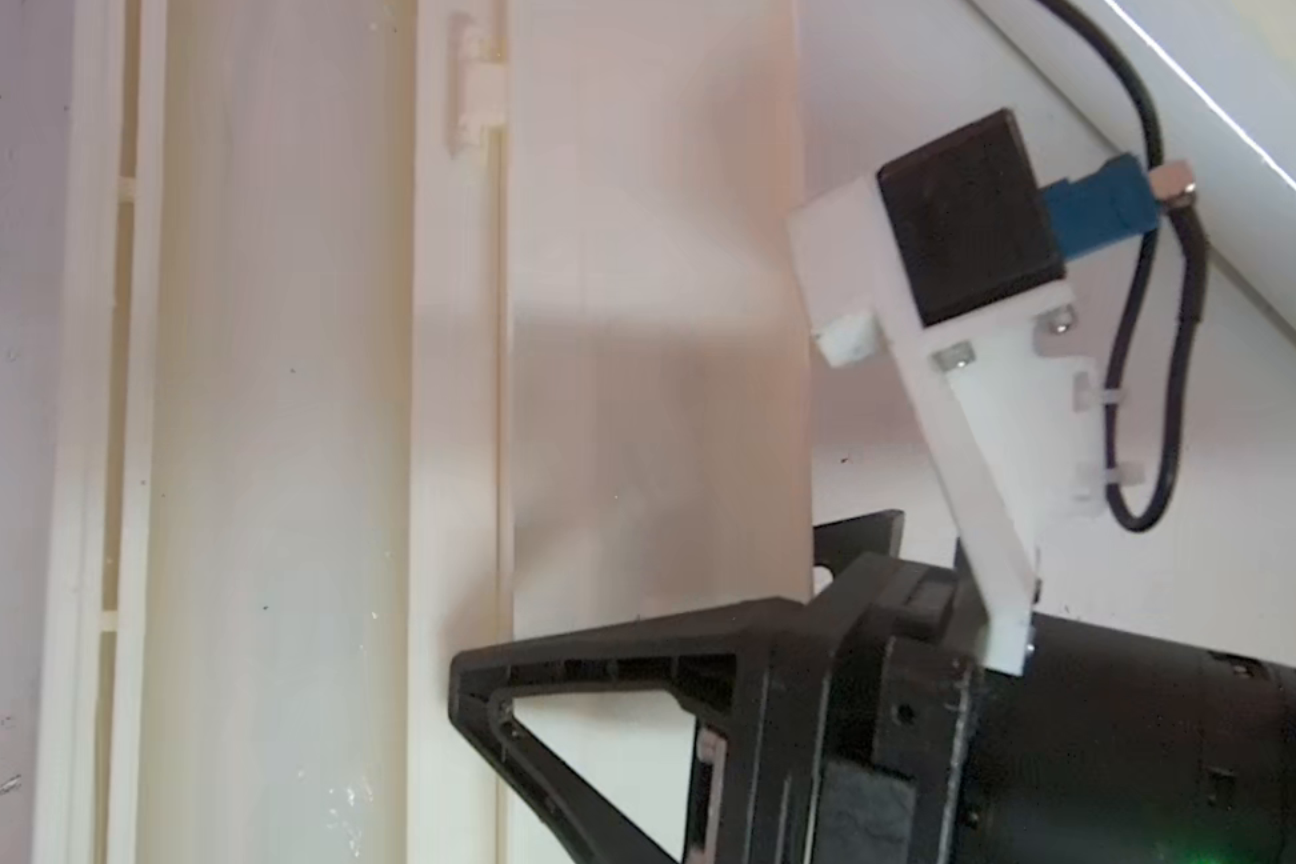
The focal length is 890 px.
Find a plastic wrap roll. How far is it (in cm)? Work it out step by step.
Pixel: (278, 450)
Opposite edges: (147, 579), (406, 581)
Span in pixels = √((406 - 147)² + (581 - 579)²) = 259 px
True span ≈ 5.7 cm
Distance from the camera = focal length · true span / span in pixels = 890 · 5.7 / 259 = 19.6 cm
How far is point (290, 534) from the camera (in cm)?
20.4
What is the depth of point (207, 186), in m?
0.204
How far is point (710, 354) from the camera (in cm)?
22.6
